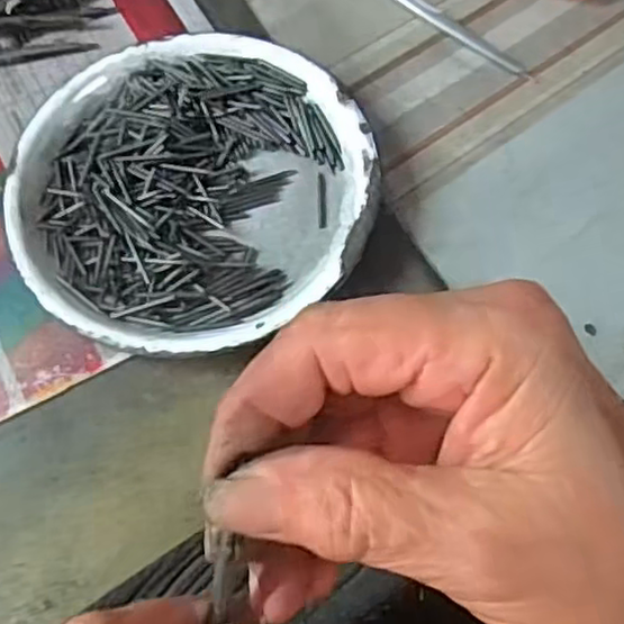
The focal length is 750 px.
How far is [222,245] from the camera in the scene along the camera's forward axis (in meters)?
0.279

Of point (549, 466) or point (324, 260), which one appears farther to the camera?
point (324, 260)

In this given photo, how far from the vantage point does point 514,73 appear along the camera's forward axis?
31.4cm

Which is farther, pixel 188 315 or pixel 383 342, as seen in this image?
pixel 188 315

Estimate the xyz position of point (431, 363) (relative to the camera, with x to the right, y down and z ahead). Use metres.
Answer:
(0.024, 0.010, 0.150)

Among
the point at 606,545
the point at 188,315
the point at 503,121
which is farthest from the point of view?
the point at 503,121

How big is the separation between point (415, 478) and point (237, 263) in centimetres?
14.4

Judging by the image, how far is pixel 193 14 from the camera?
32.6cm

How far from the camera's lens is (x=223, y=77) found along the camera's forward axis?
0.990ft

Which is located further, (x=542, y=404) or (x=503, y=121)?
(x=503, y=121)

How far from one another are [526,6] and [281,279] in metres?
0.175

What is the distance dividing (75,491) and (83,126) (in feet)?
0.452

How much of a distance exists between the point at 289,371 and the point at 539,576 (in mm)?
62

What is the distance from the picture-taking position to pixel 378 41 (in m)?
0.322

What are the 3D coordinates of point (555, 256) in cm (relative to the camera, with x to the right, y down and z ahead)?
(9.4, -2.1, 28.2)

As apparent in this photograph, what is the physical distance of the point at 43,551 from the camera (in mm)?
249

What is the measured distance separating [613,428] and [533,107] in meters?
0.197

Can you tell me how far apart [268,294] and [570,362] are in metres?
0.144

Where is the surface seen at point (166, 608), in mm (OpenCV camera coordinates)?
(-31, 63, 172)

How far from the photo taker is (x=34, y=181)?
11.30 inches

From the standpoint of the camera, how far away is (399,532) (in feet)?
0.483

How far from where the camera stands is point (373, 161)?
0.280 meters

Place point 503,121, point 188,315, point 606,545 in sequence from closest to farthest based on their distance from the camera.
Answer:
point 606,545 → point 188,315 → point 503,121
